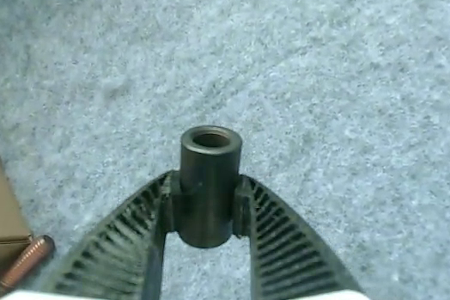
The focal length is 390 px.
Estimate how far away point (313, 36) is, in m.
0.186
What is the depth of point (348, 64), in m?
0.178
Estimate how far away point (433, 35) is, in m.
0.171
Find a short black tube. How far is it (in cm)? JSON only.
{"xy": [199, 231], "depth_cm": 11.9}
